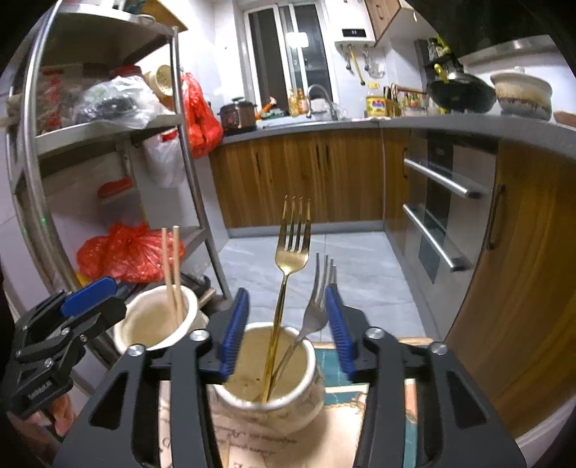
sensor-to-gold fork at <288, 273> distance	6.8 inches
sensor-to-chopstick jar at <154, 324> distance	6.7 inches
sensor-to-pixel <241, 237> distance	68.4 inches
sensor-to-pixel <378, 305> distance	37.0 inches
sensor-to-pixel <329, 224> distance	61.7 inches
